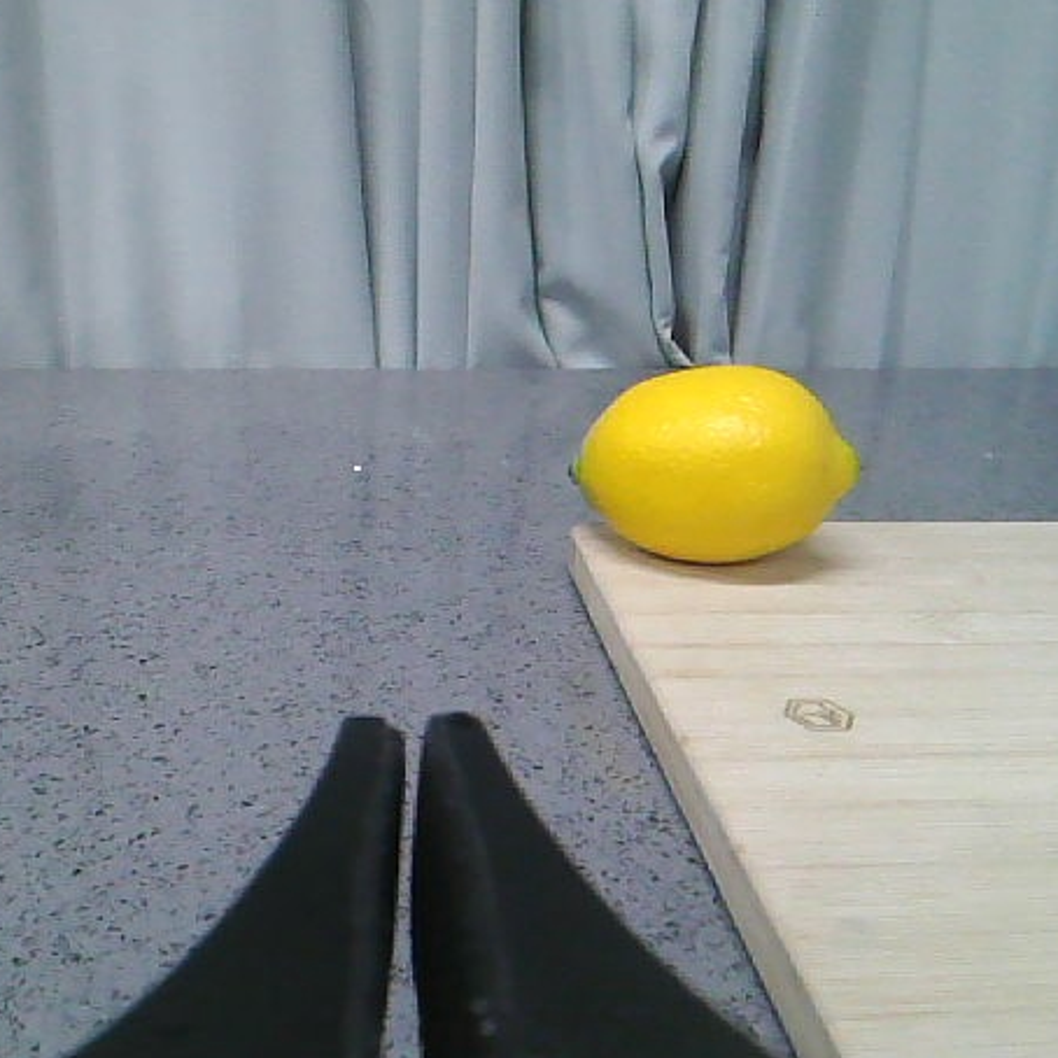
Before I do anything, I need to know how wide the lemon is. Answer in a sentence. Side to side, the width of the lemon is about 7.4 cm.
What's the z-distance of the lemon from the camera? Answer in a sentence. Measured from the camera, the lemon is 36.2 cm away.
